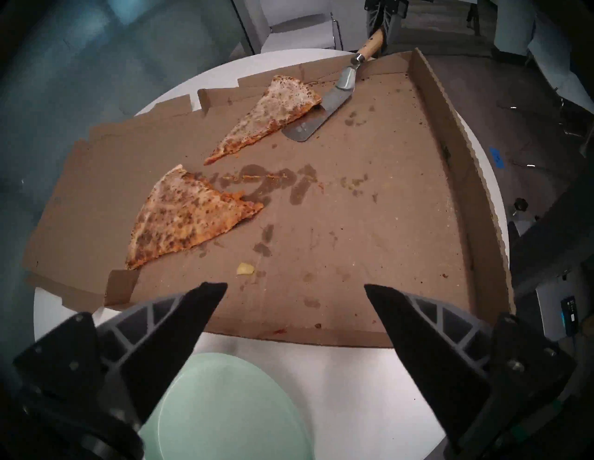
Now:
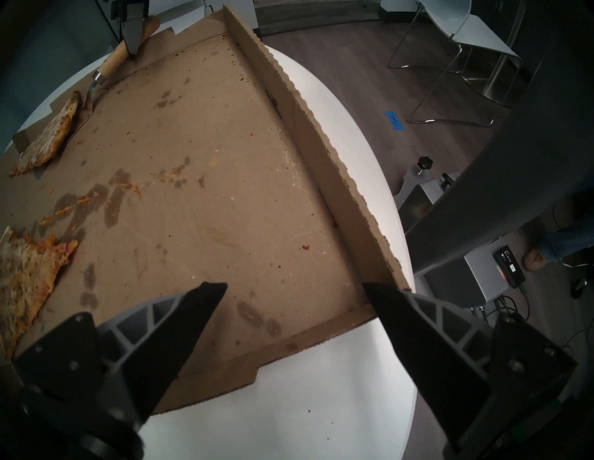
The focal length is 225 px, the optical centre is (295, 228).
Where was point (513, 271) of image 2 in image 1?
[572, 320]
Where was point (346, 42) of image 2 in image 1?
[459, 73]
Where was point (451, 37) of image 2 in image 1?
[555, 90]
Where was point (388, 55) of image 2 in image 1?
[498, 93]
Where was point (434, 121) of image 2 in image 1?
[535, 166]
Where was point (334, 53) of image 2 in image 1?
[446, 82]
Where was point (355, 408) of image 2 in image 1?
hidden
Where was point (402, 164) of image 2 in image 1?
hidden
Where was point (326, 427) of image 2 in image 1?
hidden
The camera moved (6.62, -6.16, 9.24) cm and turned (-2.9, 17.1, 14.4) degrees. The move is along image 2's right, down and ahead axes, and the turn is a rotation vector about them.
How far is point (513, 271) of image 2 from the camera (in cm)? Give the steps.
In image 1: (572, 320)
Lens distortion: too large to triangulate
Depth by eye ≈ 48.5 cm
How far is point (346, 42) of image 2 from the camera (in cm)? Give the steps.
In image 1: (459, 73)
Lens distortion: too large to triangulate
Depth by eye ≈ 152.1 cm
